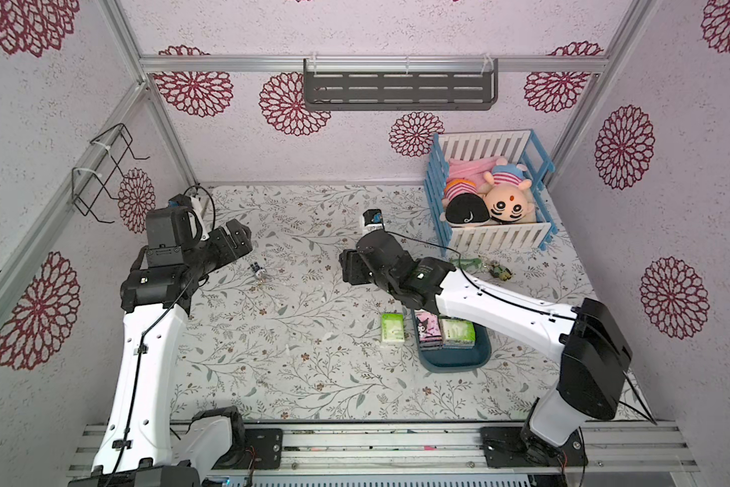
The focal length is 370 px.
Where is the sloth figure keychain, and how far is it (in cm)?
(502, 272), 100.9 cm
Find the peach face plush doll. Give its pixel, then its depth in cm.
(505, 188), 104.2 cm
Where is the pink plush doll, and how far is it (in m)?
(467, 174), 1.139 m
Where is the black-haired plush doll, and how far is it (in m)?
(465, 207), 1.016 m
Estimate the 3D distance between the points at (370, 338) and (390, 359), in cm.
6.9
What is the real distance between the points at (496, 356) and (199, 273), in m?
0.691
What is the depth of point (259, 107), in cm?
106.7
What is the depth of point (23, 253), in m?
0.617
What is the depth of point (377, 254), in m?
0.614
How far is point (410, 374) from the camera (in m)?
0.855
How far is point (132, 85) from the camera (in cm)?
95.2
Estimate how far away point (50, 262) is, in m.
0.699
